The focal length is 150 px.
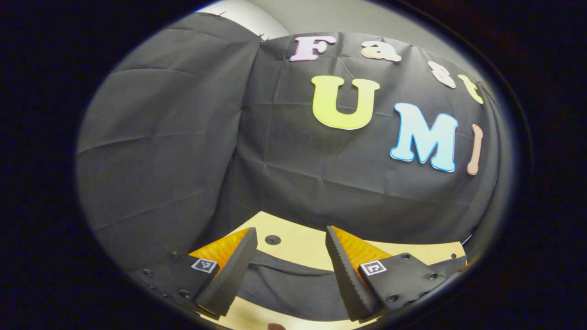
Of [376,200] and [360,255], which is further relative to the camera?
[376,200]

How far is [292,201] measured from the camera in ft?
2.84

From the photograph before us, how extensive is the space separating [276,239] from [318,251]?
0.572 ft

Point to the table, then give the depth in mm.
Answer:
[298, 247], 479 mm

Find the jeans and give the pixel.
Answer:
(289, 284)

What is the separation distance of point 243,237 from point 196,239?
1217 millimetres

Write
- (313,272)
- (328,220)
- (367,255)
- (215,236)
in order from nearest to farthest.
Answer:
(367,255) < (313,272) < (328,220) < (215,236)

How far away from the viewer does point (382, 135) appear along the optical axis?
1.791 feet

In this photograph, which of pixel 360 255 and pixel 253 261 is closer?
pixel 360 255

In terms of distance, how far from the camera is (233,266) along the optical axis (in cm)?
6.3

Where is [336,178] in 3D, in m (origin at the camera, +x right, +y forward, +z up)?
(0.212, 0.704, -0.066)

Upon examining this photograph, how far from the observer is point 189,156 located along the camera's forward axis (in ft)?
2.40

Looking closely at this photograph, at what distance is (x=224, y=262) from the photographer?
2.58 inches

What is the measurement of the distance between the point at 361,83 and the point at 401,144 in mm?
349

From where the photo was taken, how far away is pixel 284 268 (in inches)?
14.40

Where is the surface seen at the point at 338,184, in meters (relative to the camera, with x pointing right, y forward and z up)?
(0.225, 0.703, -0.103)

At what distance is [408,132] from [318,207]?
639 mm

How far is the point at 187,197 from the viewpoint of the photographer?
775 millimetres

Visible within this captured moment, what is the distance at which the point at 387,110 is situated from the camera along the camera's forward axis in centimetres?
49.0
